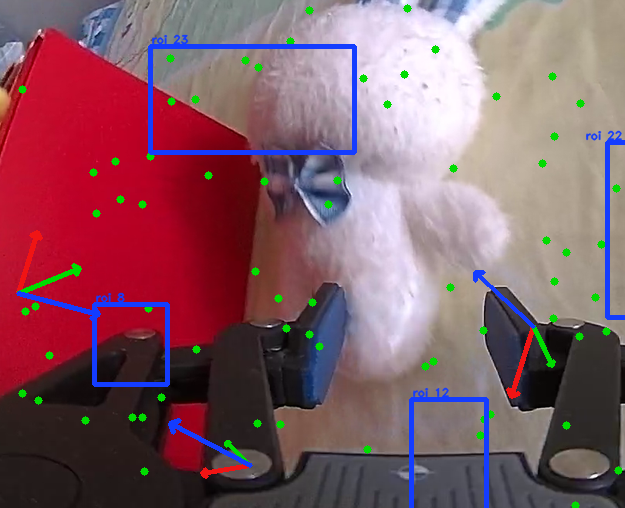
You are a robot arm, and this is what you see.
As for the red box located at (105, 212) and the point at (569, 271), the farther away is the red box located at (105, 212).
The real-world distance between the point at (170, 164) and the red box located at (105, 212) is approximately 41 millimetres.
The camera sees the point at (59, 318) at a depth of 207 millimetres.
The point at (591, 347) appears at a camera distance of 83 millimetres.
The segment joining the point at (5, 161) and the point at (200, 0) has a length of 298 millimetres.
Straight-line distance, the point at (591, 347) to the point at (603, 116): 111 millimetres.
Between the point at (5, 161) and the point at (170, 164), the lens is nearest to the point at (5, 161).
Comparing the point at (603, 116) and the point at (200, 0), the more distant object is the point at (200, 0).
